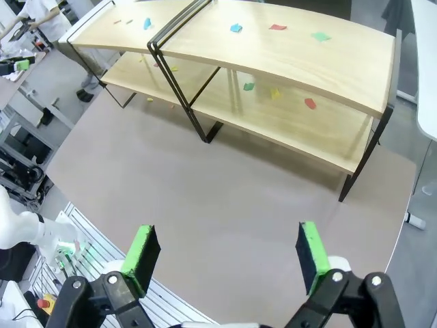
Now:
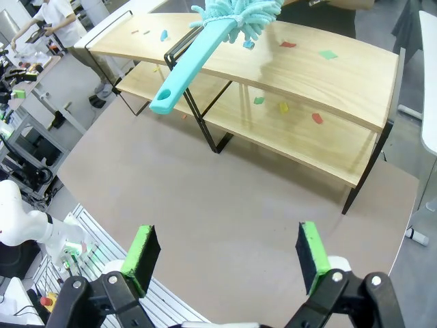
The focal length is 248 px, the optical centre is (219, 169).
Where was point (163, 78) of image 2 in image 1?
[148, 68]
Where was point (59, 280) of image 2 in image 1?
[54, 281]
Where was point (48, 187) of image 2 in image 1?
[40, 185]
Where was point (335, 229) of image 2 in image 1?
[332, 218]
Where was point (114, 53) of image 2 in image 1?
[97, 45]
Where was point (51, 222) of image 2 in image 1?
[43, 222]
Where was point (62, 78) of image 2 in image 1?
[49, 75]
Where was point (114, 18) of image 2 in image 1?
[96, 10]
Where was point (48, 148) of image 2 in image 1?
[37, 146]
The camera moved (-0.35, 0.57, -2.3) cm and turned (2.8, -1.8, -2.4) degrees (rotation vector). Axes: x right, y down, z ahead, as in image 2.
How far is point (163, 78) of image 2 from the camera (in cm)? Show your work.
Match in image 1: (148, 68)
Lens distortion: too large to triangulate
Estimated depth ≈ 73.3 cm
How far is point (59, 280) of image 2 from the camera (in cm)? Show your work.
Match in image 1: (54, 281)
Lens distortion: too large to triangulate
Estimated depth ≈ 80.4 cm
